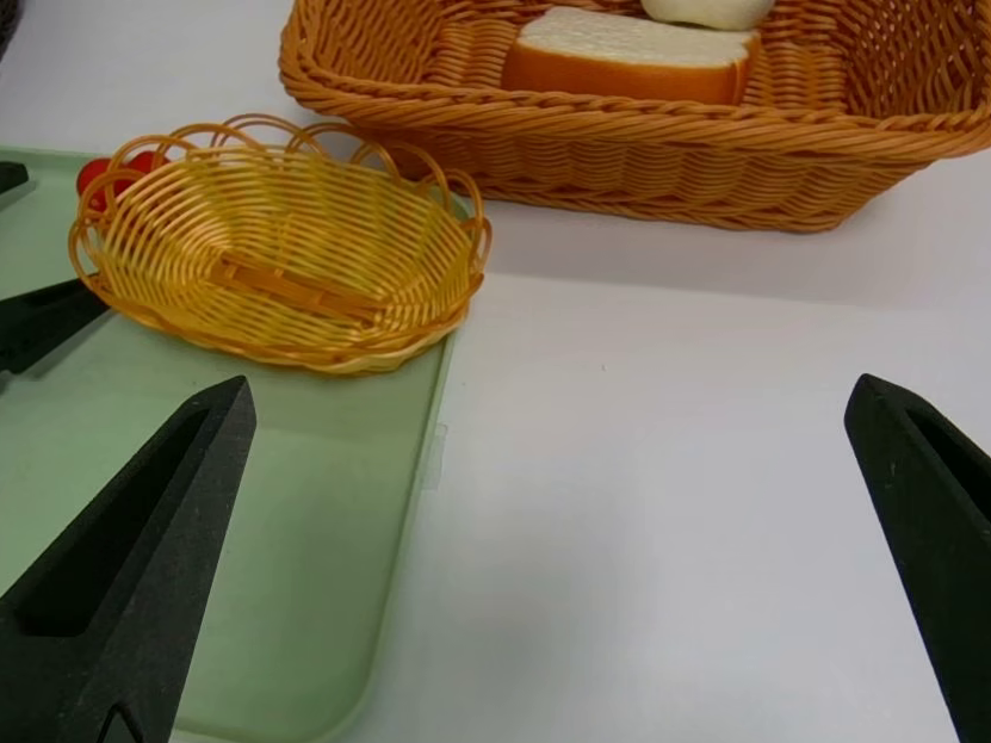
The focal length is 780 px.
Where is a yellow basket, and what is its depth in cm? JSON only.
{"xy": [270, 248], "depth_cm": 36.8}
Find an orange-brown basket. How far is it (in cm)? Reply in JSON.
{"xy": [885, 79], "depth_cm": 37.1}
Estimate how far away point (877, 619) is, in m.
0.29
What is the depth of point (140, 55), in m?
0.46
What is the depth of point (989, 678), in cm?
7.9
